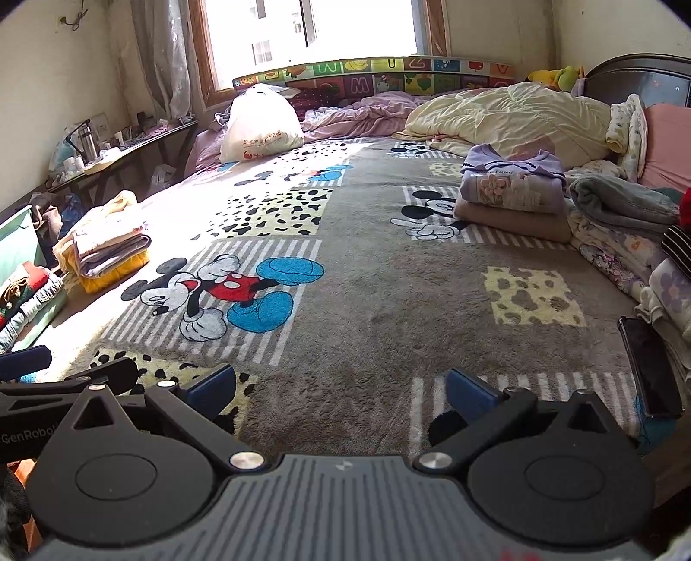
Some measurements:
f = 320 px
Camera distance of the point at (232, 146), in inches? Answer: 50.5 in
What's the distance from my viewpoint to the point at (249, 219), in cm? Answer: 71.0 cm
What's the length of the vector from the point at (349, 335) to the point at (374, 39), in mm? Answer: 1942 mm
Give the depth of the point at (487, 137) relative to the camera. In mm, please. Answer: 891 mm
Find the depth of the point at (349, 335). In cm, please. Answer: 39.6 cm
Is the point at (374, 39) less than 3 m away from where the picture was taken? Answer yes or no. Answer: yes
